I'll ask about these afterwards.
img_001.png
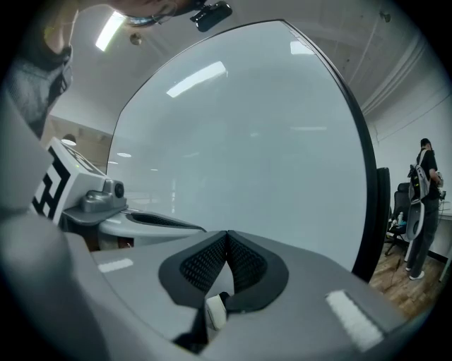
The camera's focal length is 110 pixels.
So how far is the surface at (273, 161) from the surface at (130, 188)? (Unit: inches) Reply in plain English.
Measured in 3D, the distance from the surface at (273, 161) to the surface at (130, 188) is 18.6 in.
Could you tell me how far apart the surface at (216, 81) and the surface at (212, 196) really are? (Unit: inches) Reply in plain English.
The distance separating the surface at (216, 81) and the surface at (212, 196) is roughly 9.8 in.
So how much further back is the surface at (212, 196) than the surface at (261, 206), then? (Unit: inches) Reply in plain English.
Relative to the surface at (261, 206), the surface at (212, 196) is further back by 1.4 in.
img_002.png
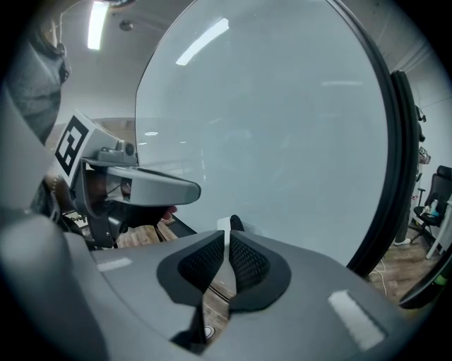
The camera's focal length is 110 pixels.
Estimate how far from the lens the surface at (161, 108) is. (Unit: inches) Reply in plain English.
The surface at (161, 108) lies at roughly 12.6 in from the camera.
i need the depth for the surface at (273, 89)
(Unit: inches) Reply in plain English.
The surface at (273, 89) appears at a camera distance of 4.3 in.
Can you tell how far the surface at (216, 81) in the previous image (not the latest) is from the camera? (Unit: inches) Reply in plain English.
The picture puts the surface at (216, 81) in the previous image (not the latest) at a depth of 7.6 in.
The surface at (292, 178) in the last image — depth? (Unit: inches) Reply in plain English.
The surface at (292, 178) in the last image is at a depth of 4.9 in.
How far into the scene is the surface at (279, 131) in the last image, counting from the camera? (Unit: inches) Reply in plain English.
The range from the camera to the surface at (279, 131) in the last image is 4.8 in.
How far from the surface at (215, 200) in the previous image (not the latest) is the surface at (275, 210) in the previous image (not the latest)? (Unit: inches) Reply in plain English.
A string stretched from the surface at (275, 210) in the previous image (not the latest) to the surface at (215, 200) in the previous image (not the latest) would measure 3.7 in.
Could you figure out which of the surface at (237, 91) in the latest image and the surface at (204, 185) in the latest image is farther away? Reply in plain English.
Looking at the surface at (237, 91) in the latest image and the surface at (204, 185) in the latest image, the one further back is the surface at (204, 185) in the latest image.
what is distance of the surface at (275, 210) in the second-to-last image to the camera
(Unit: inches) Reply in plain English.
The surface at (275, 210) in the second-to-last image appears at a camera distance of 5.3 in.
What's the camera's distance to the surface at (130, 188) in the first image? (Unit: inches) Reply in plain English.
Seen from the camera, the surface at (130, 188) in the first image lies at a depth of 12.7 in.
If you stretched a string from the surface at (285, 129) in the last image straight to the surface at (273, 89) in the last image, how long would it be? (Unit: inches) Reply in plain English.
distance from the surface at (285, 129) in the last image to the surface at (273, 89) in the last image is roughly 2.3 in
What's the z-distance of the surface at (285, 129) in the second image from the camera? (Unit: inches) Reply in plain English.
The distance from the camera to the surface at (285, 129) in the second image comes out to 4.6 in.
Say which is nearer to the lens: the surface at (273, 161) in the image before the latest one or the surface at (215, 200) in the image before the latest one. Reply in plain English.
Weighing the surface at (273, 161) in the image before the latest one against the surface at (215, 200) in the image before the latest one for camera distance, the nearer is the surface at (273, 161) in the image before the latest one.
